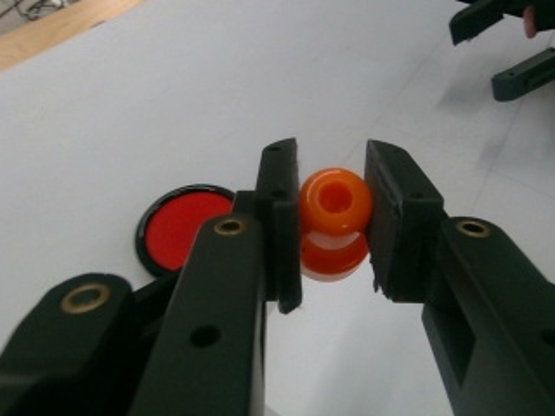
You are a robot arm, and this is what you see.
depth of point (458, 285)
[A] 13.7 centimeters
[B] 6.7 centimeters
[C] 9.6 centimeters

B

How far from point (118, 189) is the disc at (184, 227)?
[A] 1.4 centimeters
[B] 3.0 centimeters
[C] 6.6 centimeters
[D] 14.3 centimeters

C

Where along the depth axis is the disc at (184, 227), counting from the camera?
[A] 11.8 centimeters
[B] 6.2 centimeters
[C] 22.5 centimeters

C

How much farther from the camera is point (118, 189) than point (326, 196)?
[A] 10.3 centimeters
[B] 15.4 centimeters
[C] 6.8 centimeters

B

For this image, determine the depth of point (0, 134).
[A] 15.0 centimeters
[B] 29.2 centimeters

B

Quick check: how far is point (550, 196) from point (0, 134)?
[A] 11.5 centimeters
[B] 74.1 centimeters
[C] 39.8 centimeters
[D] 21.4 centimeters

C

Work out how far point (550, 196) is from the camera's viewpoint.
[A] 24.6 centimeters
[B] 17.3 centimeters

A

